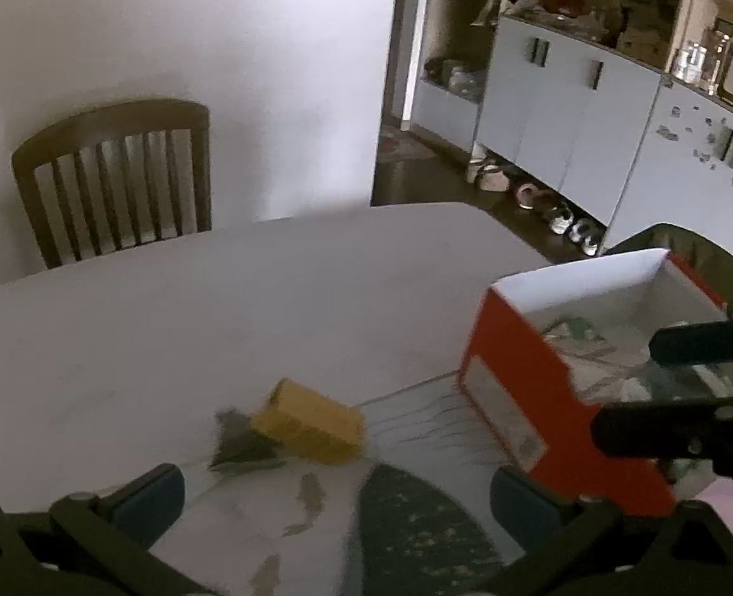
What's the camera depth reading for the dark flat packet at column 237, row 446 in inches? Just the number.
12.2
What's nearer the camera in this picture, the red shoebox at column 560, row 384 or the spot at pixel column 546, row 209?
red shoebox at column 560, row 384
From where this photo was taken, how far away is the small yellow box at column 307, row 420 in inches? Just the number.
11.6
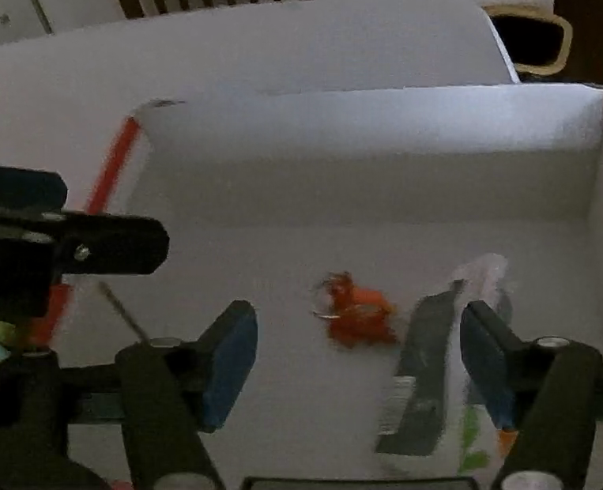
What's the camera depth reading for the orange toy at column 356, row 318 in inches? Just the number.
12.7
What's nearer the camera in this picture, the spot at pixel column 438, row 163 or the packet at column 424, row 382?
packet at column 424, row 382
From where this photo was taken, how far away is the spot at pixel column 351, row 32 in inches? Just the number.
20.4
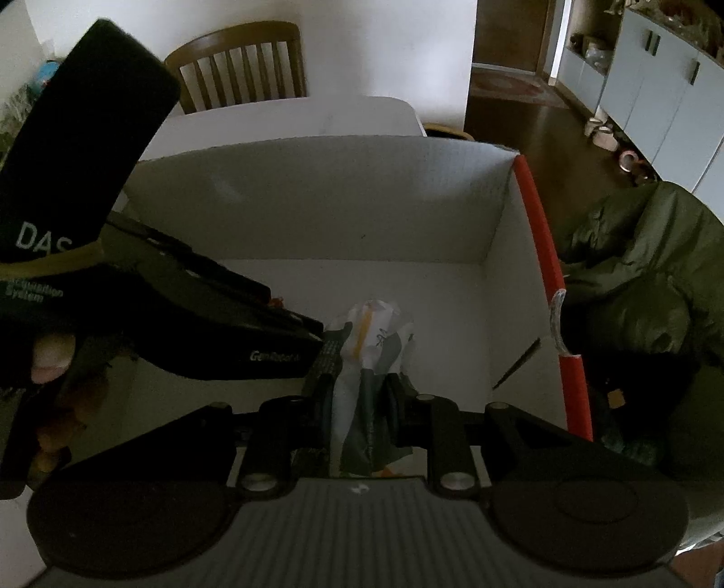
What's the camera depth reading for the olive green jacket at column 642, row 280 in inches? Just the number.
13.3
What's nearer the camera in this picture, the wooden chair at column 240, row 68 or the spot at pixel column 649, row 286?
spot at pixel column 649, row 286
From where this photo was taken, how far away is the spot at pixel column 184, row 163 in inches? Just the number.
7.2
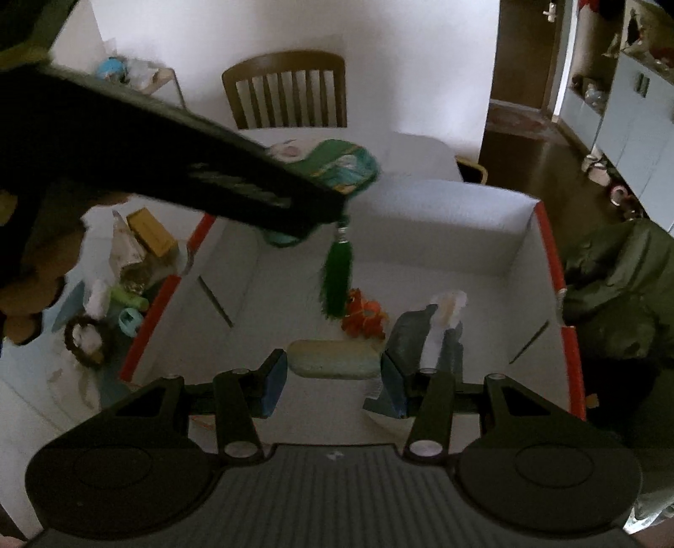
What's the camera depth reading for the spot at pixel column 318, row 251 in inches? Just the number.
12.9
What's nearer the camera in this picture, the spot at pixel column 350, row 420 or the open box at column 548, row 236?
open box at column 548, row 236
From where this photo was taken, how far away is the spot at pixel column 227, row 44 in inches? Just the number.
35.3
